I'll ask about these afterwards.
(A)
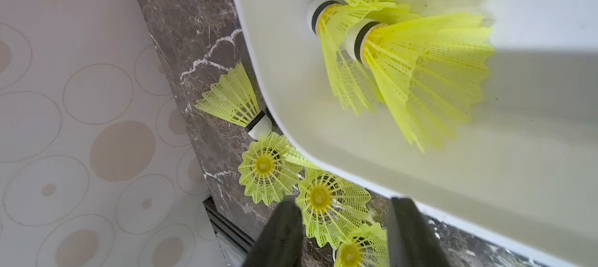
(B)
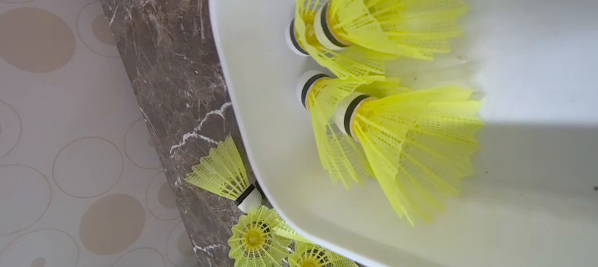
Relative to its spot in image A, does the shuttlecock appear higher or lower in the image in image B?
lower
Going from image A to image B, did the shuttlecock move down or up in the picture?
down
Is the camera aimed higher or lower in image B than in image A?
higher
